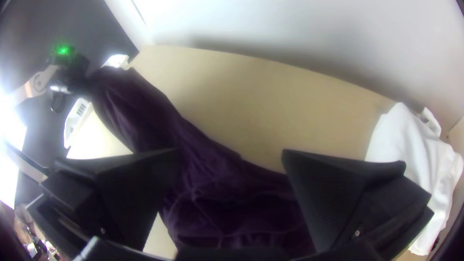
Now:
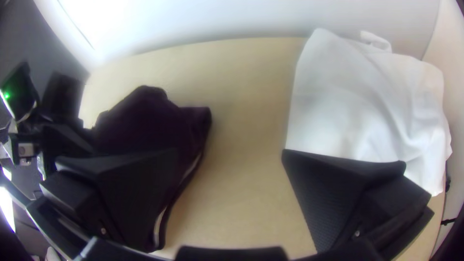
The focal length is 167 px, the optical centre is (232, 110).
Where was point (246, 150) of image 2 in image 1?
hidden
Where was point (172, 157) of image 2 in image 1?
on the gripper
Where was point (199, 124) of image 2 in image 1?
hidden
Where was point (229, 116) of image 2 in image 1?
hidden
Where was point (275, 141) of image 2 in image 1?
hidden
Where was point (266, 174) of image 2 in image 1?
hidden
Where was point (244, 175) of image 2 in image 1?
hidden
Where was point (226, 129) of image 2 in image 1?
hidden
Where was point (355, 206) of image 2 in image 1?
on the gripper
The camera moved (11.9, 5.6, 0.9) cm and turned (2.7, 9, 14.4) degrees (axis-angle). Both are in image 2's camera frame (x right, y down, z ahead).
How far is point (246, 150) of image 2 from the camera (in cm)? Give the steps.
Match in image 1: hidden, so can't triangulate
Estimated depth: about 21.6 cm
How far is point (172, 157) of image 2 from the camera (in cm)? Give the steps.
Match in image 1: it moves with the camera, so can't triangulate
Estimated depth: about 9.3 cm
